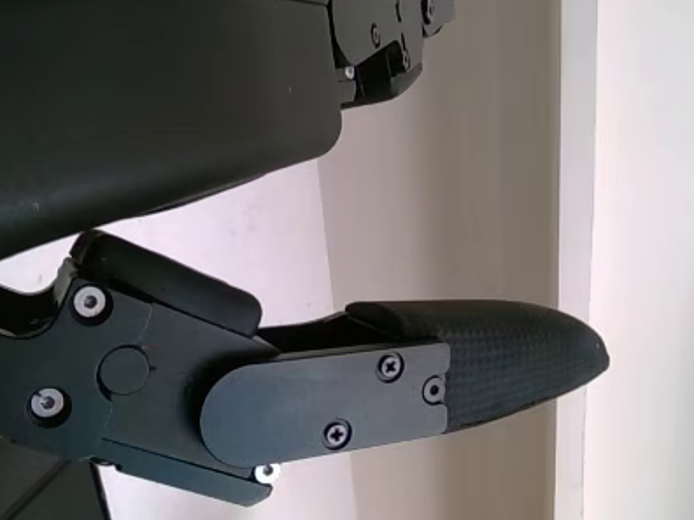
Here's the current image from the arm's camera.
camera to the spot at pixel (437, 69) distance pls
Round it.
19 inches.
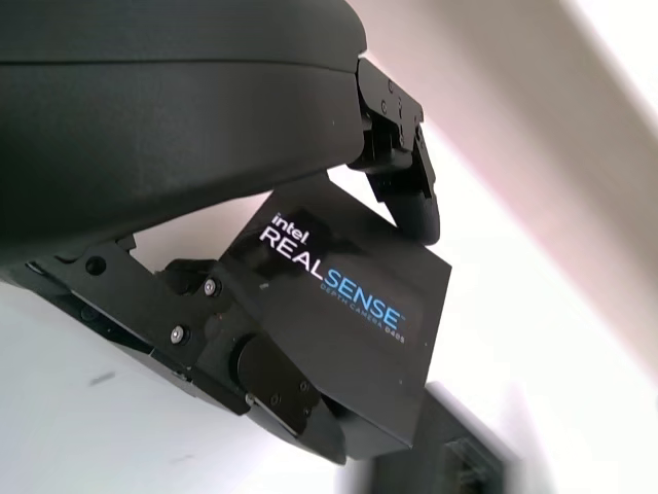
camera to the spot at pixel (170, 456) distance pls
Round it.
7 inches.
